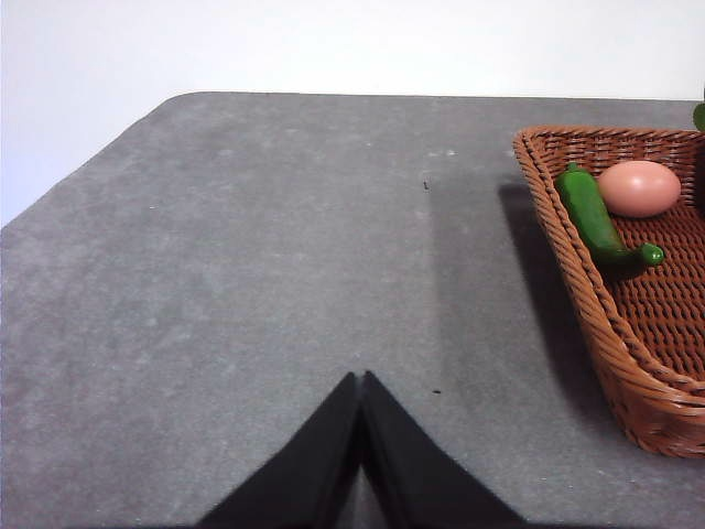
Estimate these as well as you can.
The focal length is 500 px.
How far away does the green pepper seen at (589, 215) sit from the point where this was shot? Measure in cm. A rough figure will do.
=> 35
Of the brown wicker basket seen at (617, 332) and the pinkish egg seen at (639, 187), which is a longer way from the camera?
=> pinkish egg
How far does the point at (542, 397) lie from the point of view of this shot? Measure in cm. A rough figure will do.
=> 26
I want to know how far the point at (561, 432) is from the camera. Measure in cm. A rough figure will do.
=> 25
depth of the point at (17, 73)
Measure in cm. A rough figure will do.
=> 71
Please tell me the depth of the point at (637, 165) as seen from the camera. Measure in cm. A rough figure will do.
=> 38
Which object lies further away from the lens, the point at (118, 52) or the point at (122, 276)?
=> point at (118, 52)
